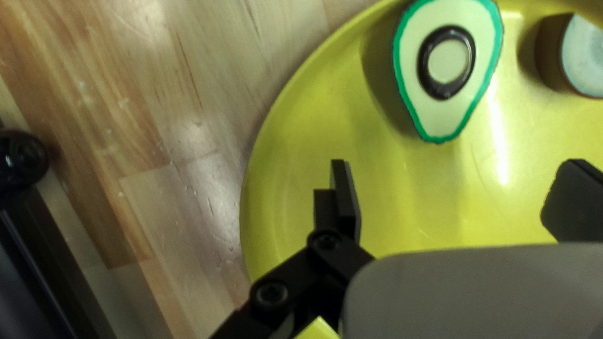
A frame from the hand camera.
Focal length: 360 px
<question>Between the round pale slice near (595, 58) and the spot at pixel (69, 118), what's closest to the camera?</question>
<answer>the round pale slice near (595, 58)</answer>
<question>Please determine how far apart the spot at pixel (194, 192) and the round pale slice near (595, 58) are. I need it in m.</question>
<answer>0.212 meters</answer>
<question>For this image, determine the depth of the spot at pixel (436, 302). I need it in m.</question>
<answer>0.067 meters</answer>
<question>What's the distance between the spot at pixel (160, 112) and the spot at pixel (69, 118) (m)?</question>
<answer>0.051 meters</answer>
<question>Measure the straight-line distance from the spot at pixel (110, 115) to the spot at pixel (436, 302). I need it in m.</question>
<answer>0.193 meters</answer>
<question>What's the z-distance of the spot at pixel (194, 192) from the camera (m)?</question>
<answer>0.211 meters</answer>
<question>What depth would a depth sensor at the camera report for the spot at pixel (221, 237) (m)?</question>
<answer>0.221 meters</answer>
